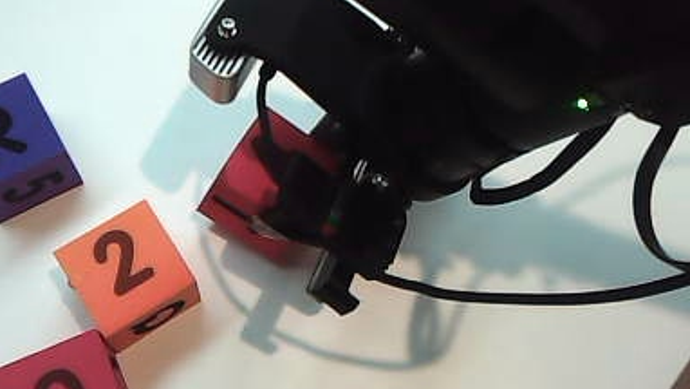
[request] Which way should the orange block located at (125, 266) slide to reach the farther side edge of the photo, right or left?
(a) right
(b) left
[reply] a
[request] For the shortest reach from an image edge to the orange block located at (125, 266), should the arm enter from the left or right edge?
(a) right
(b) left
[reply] b
